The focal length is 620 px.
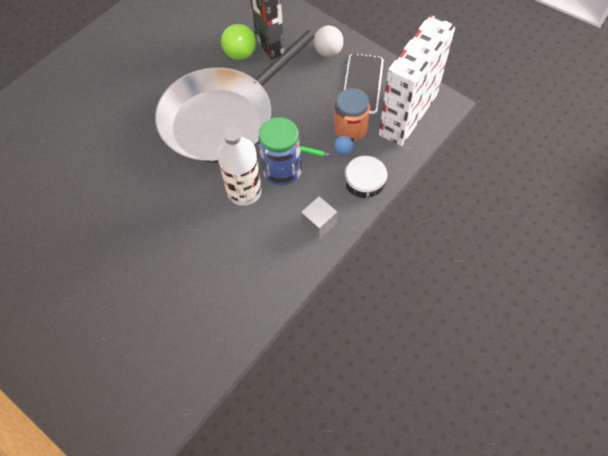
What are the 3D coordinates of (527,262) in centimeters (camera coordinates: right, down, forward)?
(79.3, 12.4, 216.5)

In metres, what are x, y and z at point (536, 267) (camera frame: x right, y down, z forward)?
(0.823, 0.140, 2.156)

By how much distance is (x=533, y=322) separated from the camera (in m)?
2.065

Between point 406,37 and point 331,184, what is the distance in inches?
64.20

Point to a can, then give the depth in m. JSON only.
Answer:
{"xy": [365, 176], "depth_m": 1.223}

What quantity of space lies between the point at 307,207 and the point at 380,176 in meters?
0.165

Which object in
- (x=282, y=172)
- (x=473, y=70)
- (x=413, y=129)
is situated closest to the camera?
(x=282, y=172)

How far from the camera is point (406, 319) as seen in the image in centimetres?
208.0

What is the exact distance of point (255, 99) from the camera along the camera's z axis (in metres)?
1.340

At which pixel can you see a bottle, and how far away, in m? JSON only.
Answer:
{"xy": [239, 167], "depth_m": 1.118}

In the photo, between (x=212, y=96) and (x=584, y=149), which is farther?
(x=584, y=149)

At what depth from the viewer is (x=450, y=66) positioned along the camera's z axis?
8.467 feet

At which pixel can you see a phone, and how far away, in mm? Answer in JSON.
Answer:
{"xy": [365, 77], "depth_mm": 1372}

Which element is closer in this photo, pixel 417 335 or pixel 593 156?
pixel 417 335

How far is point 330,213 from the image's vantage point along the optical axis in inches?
46.15

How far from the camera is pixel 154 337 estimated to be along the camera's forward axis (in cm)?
111.9

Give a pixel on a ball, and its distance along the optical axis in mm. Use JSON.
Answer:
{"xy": [343, 146], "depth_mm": 1256}

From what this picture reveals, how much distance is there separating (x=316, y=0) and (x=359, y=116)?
5.685 ft

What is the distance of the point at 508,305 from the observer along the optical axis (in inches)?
82.46

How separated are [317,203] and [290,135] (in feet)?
0.454

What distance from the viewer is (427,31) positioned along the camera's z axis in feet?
3.837
